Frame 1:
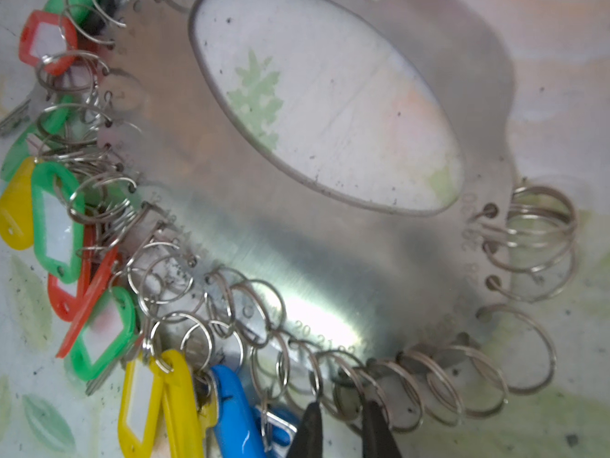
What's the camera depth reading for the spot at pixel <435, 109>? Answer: Approximately 0.094 m
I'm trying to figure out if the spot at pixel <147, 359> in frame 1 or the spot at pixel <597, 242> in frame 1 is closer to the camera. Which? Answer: The spot at pixel <597, 242> in frame 1
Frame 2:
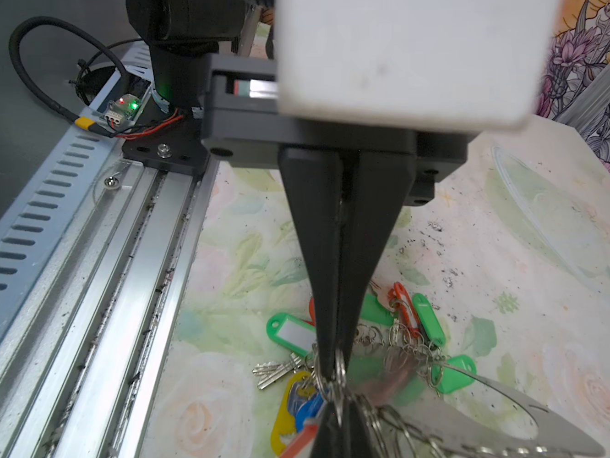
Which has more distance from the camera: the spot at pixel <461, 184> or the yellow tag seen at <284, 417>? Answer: The spot at pixel <461, 184>
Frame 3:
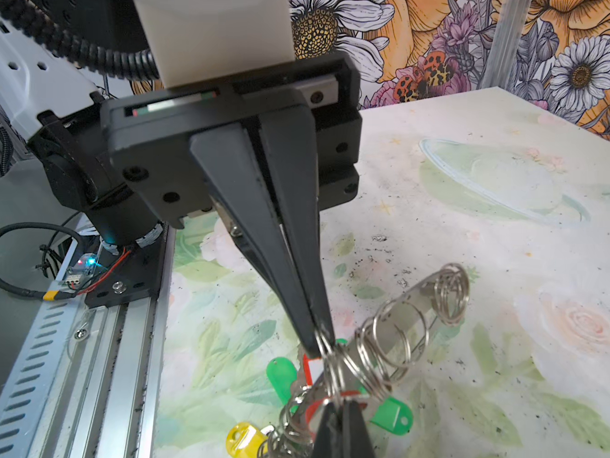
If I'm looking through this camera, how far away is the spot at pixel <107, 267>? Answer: Approximately 0.372 m
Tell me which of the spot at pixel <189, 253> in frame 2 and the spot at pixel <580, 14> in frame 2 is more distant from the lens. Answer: The spot at pixel <580, 14> in frame 2
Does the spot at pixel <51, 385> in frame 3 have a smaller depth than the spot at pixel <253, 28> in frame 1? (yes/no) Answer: No
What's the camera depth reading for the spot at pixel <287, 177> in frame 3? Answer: Approximately 0.112 m
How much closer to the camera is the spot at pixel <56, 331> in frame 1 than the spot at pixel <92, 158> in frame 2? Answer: 0.143 m
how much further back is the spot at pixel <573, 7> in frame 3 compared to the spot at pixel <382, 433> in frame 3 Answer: Approximately 0.318 m
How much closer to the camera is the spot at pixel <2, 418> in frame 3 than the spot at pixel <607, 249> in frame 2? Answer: 0.124 m
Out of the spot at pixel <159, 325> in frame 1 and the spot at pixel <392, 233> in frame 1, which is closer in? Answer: The spot at pixel <392, 233> in frame 1
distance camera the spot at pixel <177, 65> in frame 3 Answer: Approximately 0.119 m
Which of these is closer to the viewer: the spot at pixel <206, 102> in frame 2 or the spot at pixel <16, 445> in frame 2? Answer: The spot at pixel <206, 102> in frame 2
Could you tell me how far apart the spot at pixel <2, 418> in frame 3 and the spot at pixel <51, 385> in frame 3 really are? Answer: Approximately 0.034 m
